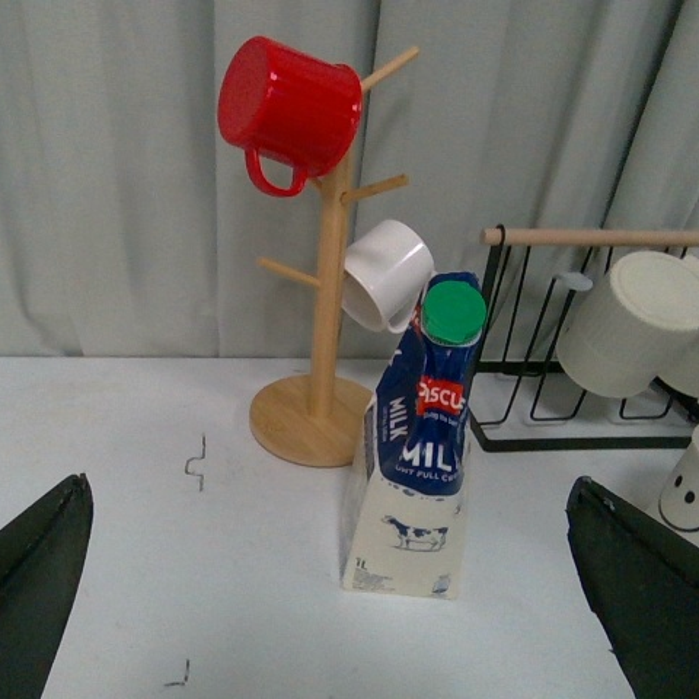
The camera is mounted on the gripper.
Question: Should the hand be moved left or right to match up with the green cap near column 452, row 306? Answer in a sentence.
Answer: With the gripper as reference, the green cap near column 452, row 306 sits to the right.

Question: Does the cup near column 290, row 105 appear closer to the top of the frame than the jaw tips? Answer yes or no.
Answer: Yes.

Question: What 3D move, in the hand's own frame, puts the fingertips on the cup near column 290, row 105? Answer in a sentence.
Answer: In the end effector's own frame, reaching the cup near column 290, row 105 takes a move of 0.2 inches right, 1.1 inches up and 11.3 inches forward.

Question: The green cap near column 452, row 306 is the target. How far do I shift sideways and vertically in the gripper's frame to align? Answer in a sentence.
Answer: To center the green cap near column 452, row 306 on the tool axis, the gripper moves 3.1 inches right and 1.9 inches down.

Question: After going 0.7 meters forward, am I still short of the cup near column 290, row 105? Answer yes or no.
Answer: No

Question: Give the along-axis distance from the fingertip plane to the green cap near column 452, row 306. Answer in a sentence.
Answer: For the fingertips to be even with the green cap near column 452, row 306, the arm must advance 6.8 inches.

